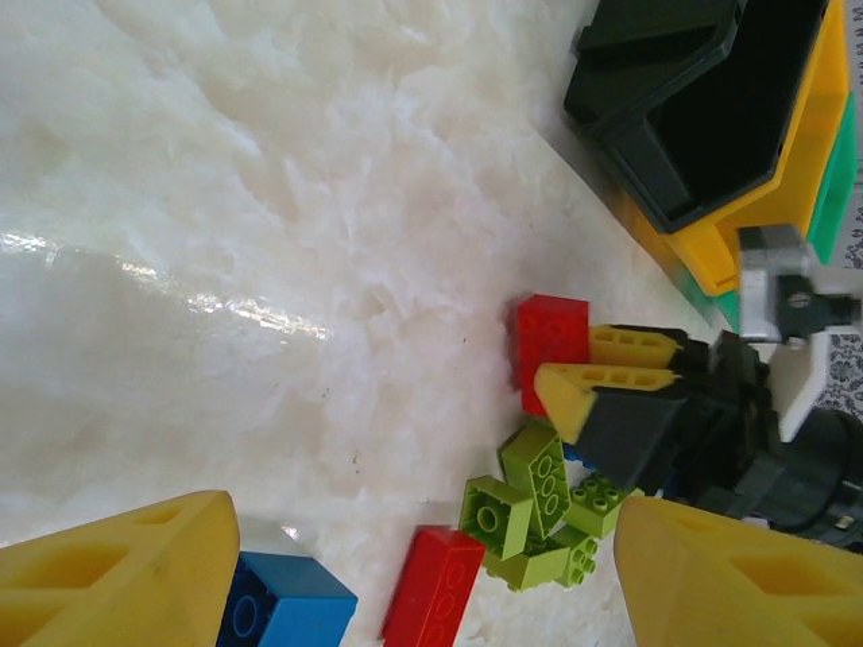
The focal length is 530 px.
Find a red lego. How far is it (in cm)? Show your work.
Position in the image: (441, 566)
Opposite edges: (400, 581), (465, 603)
Span in the image = √((465 − 400)² + (603 − 581)²) = 69 px
Real span ≈ 3.6 cm
Distance = focal length × real span / span in the image = 530 × 3.6 / 69 = 27.7 cm
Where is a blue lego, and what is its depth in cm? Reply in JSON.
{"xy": [286, 600], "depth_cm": 17.8}
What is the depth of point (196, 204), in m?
0.162
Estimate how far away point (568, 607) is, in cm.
42.1
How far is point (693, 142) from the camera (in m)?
0.334
